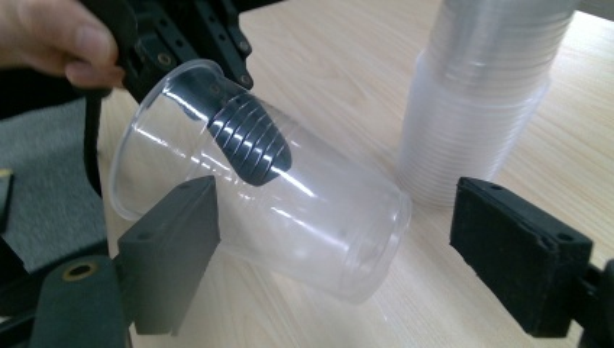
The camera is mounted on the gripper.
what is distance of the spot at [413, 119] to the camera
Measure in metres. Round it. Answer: 0.20 metres
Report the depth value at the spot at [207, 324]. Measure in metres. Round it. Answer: 0.19 metres
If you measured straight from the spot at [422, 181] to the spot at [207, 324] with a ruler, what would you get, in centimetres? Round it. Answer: 17 centimetres
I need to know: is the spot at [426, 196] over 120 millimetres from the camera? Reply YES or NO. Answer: YES
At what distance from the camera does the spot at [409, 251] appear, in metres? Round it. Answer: 0.21 metres
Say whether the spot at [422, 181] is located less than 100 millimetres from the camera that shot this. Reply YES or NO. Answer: NO
